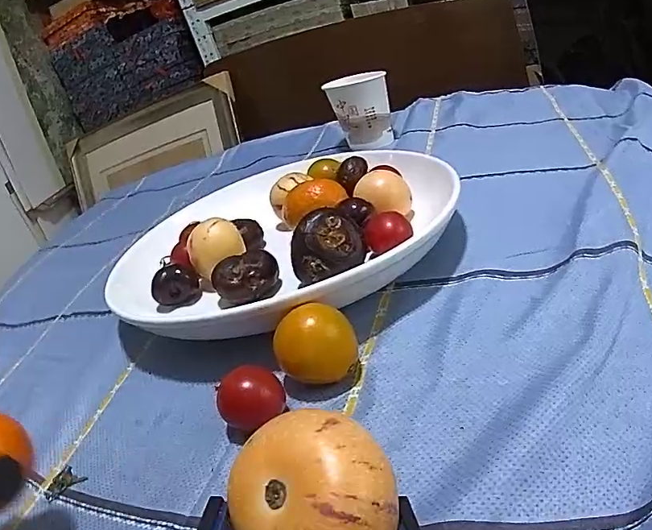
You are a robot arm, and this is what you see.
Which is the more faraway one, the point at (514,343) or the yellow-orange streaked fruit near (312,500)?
The point at (514,343).
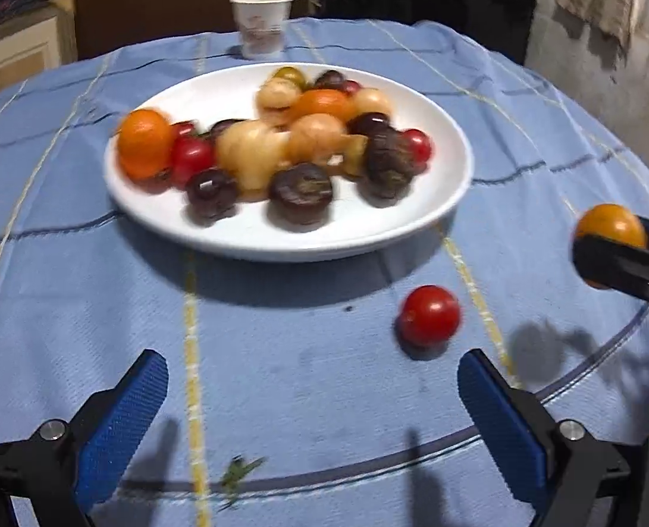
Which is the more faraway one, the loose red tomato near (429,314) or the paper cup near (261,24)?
The paper cup.
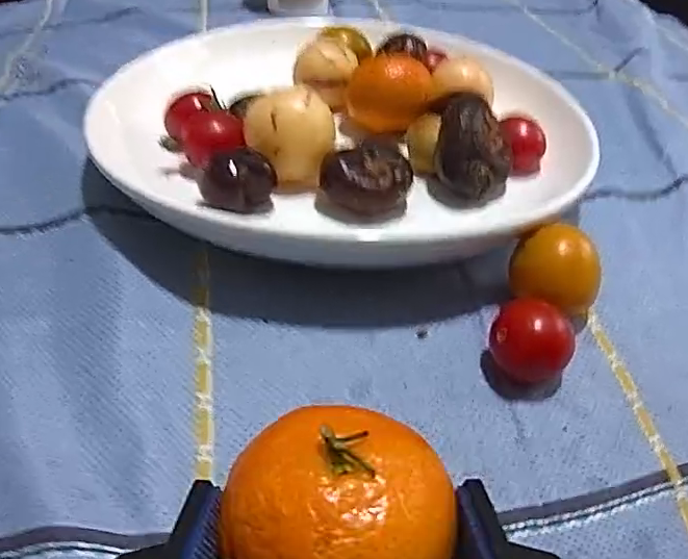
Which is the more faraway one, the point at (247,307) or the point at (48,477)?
The point at (247,307).
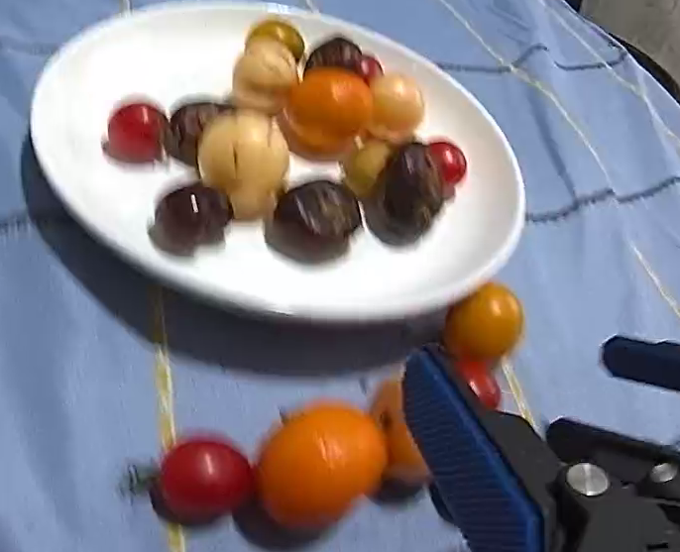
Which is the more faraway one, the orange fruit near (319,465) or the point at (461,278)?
The point at (461,278).
